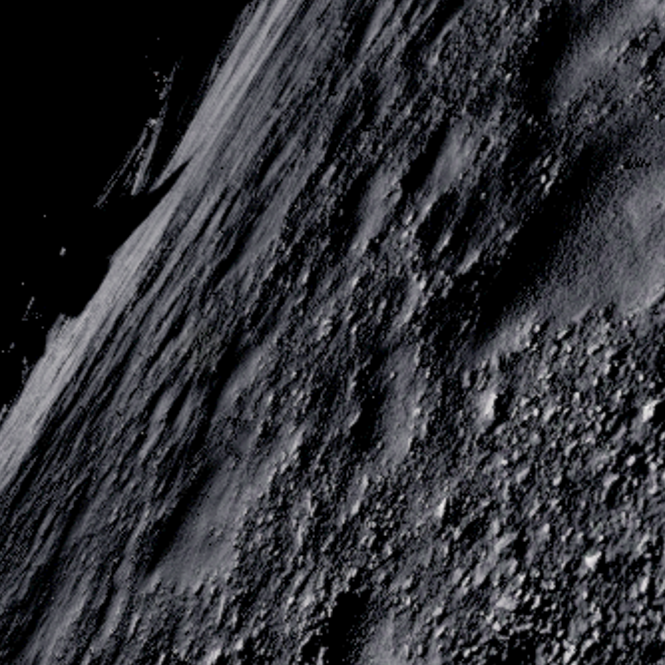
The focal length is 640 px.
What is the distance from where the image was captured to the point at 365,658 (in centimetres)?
296

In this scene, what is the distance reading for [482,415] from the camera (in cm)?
321

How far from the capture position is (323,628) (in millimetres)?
3359

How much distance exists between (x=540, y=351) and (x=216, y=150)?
45.9 feet

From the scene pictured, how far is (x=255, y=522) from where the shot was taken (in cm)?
458

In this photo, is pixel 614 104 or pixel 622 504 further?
pixel 614 104

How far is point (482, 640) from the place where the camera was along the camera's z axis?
248 cm

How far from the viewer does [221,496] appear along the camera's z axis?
5.29 m

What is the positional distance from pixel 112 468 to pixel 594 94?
7325mm

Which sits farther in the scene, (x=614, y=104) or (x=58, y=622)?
(x=58, y=622)

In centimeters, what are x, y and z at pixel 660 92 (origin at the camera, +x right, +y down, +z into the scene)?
(167, -119, 341)

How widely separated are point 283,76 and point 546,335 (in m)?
10.7

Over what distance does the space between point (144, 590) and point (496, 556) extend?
4.15 meters

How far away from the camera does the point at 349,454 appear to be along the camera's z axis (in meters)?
4.02

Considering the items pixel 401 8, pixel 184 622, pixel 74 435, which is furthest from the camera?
pixel 74 435

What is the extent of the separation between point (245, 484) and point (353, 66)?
19.3 ft

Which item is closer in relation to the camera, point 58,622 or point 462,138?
point 462,138

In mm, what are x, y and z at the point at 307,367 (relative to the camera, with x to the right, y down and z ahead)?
(-204, 312, 5172)

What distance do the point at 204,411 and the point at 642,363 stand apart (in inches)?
195

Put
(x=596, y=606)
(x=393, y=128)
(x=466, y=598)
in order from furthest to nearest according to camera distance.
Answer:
(x=393, y=128) → (x=466, y=598) → (x=596, y=606)

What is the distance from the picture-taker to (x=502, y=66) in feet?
16.4

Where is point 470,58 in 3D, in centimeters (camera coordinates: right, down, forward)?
(114, -222, 556)

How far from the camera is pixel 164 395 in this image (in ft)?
27.0
